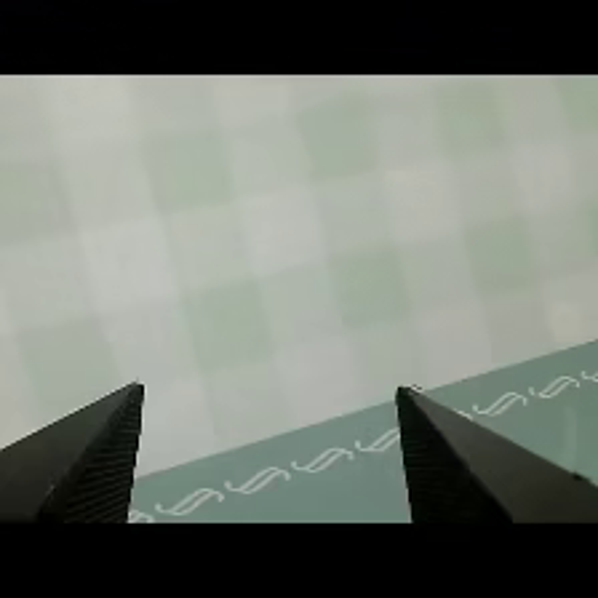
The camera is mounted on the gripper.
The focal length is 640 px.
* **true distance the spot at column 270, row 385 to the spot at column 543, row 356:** 157 mm
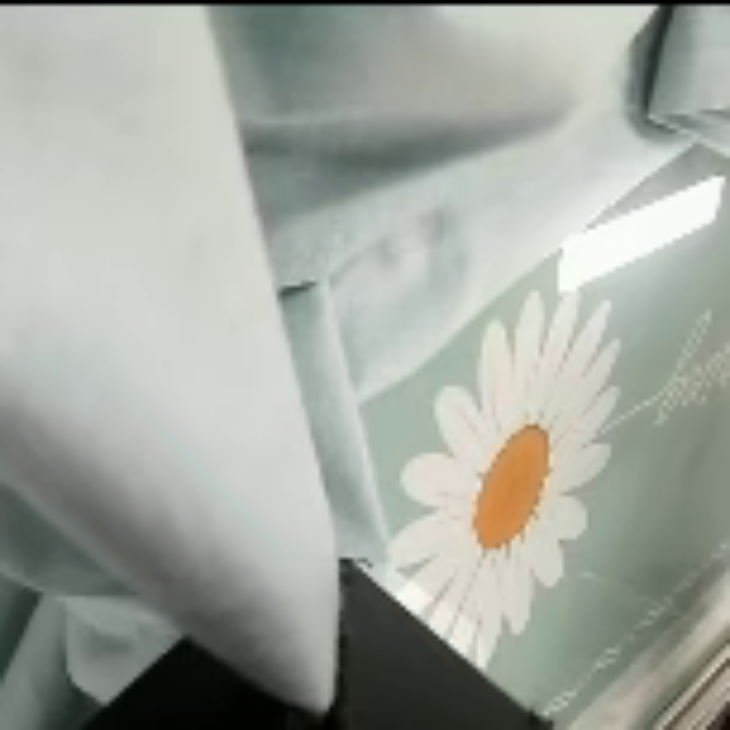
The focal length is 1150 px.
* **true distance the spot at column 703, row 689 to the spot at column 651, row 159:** 323 mm
